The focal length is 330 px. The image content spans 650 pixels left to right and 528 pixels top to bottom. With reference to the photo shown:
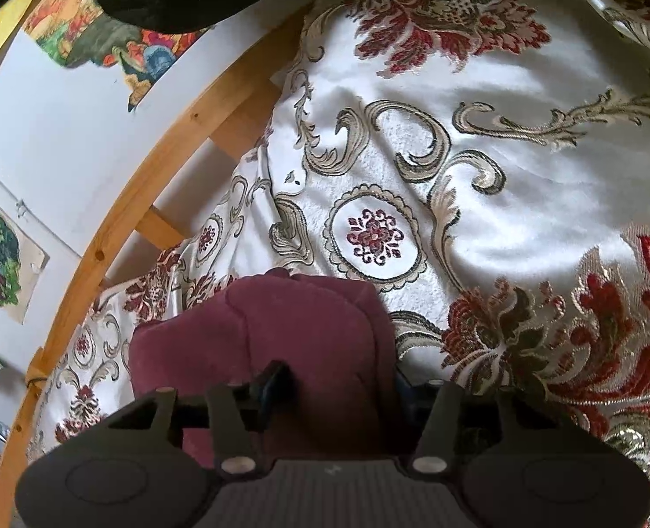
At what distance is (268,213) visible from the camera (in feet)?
0.92

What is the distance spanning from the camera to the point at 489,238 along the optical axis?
4.97 inches

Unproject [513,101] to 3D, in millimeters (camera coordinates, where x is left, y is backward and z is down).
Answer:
(-103, -143, -93)

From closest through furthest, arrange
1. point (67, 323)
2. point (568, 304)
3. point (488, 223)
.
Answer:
point (568, 304), point (488, 223), point (67, 323)

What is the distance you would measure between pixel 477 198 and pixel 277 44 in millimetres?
395

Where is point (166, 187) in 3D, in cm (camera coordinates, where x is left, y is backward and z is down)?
(24.8, -45.9, -12.4)

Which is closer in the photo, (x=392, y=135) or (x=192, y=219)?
(x=392, y=135)

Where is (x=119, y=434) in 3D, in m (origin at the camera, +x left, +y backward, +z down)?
(0.051, -0.060, 0.040)

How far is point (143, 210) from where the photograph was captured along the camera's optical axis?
45.4cm

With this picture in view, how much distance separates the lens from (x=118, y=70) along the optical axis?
1.287 ft

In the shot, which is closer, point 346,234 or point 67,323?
point 346,234

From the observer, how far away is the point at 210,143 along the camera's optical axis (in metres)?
0.44

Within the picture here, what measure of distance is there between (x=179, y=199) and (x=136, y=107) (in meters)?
0.19

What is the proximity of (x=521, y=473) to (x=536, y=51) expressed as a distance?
0.22 metres

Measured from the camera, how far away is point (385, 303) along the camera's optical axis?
185 mm

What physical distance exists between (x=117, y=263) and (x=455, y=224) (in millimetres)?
555

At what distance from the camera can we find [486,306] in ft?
0.41

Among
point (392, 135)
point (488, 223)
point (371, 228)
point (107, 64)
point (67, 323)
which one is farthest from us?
point (67, 323)

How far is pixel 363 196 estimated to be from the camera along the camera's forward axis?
0.22 meters

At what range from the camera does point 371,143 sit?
0.21 meters

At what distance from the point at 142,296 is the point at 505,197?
52.3 centimetres

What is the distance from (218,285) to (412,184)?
0.650 ft

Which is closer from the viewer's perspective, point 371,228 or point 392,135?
point 392,135
